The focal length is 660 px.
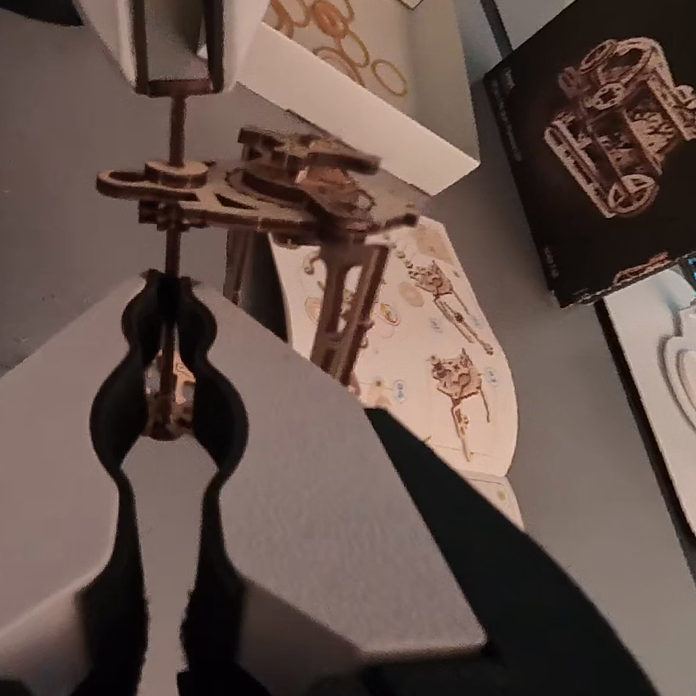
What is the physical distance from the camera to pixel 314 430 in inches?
3.67

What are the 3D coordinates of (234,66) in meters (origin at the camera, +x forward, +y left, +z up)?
(0.122, 0.022, 0.054)

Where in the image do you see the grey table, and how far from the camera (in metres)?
[41,145], 0.227 metres

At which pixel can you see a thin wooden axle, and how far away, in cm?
(174, 124), 12.8 cm

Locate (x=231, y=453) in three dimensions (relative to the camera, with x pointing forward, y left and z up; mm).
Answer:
(94, 17, -15)

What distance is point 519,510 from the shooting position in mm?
349

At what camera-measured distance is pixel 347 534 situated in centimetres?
7.8

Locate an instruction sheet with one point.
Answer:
(439, 358)

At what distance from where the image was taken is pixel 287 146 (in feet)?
0.414

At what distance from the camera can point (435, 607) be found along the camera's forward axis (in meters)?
0.073

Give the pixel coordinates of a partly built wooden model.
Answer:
[278, 205]

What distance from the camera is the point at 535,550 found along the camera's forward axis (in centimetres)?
8.2

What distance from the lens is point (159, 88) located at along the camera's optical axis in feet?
0.386

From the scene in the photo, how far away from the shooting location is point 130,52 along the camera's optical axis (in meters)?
0.114
